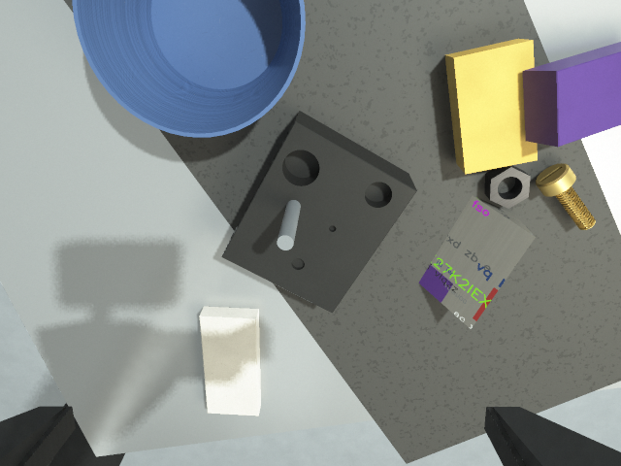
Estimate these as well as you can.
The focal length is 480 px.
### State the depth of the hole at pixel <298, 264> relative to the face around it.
approx. 0.3 centimeters

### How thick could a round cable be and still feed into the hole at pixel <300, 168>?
approx. 2.3 centimeters

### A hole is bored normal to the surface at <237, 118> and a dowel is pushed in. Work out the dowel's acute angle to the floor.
approx. 13 degrees

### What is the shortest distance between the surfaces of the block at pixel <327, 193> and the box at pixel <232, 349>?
approx. 4.8 centimeters

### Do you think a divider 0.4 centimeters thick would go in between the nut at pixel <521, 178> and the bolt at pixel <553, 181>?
yes

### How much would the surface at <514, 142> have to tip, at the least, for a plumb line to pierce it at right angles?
approx. 0 degrees

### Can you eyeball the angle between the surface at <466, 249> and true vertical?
approx. 41 degrees

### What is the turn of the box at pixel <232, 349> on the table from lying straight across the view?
approx. 89 degrees

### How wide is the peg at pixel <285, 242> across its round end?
approx. 0.9 centimeters

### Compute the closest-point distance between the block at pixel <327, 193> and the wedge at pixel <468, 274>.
approx. 4.8 centimeters

